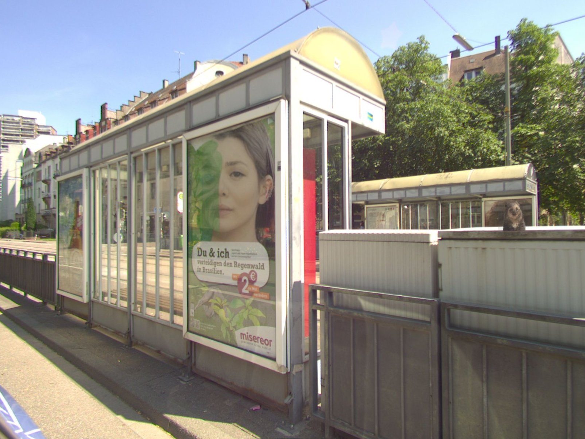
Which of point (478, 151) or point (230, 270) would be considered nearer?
point (230, 270)

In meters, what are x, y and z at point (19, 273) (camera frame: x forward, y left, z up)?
(7.87, 5.91, -1.13)

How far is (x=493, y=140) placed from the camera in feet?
62.2

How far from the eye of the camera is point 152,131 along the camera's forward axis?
3.90 meters

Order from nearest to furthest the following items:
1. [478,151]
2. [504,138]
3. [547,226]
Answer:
[547,226] < [478,151] < [504,138]

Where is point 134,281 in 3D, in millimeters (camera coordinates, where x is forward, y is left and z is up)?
(10708, 4654, -1755)

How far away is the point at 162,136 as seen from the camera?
3.73m

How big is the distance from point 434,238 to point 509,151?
61.4 ft

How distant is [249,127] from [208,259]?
1461 centimetres

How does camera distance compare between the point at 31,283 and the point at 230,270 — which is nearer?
the point at 31,283

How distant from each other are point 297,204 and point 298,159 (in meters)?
0.31

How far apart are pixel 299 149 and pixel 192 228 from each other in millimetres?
1289

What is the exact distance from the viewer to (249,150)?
2.79 meters

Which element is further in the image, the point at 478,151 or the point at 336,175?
the point at 478,151

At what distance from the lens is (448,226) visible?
6.35ft

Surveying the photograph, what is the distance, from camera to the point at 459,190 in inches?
384

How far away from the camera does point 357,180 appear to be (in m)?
3.09

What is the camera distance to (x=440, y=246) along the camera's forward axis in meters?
1.97

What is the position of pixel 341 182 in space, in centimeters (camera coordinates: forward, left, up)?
(302, -40, 29)

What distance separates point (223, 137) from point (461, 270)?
32.7 ft

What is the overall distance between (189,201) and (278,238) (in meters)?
1.13

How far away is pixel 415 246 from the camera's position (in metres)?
2.03

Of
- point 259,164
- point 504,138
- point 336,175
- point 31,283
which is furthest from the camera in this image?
point 504,138
